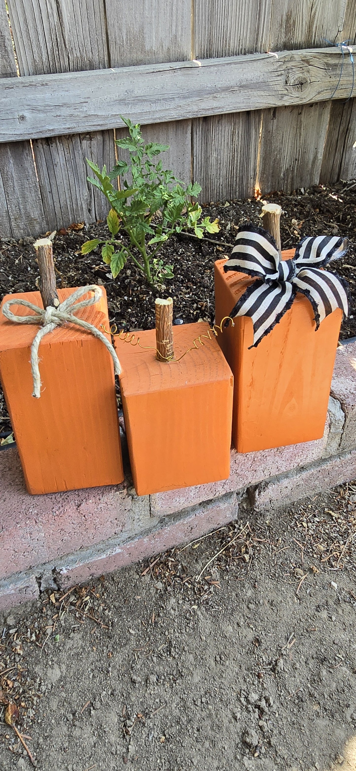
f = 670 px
From the image, the width of the tall orange wooden pumpkin near (275, 365) is estimated at 88 mm.
The maximum extent of the green tomato plant near (145, 207) is roughly 174 mm.
The maximum extent of the gold wire curl near (195, 345) is roughly 107 mm.
The black and white striped bow near (285, 277) is approximately 90 mm in width.
